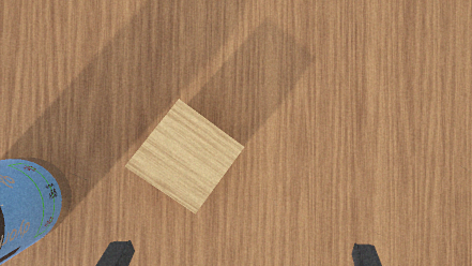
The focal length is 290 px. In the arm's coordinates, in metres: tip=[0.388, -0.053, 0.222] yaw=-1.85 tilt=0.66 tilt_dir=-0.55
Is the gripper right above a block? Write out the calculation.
Block: at (185, 157)
Spot straight below the gripper: (224, 183)
Gap right in the picture ≈ -0.028 m
Gap up in the picture ≈ 0.026 m
Picture right, in the arm's axes = (cos(yaw), sin(yaw)) = (cos(-1.85), sin(-1.85)) = (-0.276, -0.961)
Picture up, in the arm's axes = (-sin(yaw), cos(yaw)) = (0.961, -0.276)
Move = gap right · picture right + gap up · picture up = -0.028 · (-0.276, -0.961) + 0.026 · (0.961, -0.276) = (0.033, 0.020) m
New position = tip + move = (0.388, -0.053) + (0.033, 0.020) = (0.421, -0.033) m
Length of the move = √(0.033² + 0.020²) = 0.039 m
Lined up (within 0.02 m)? 0.039 ≥ 0.02, so no
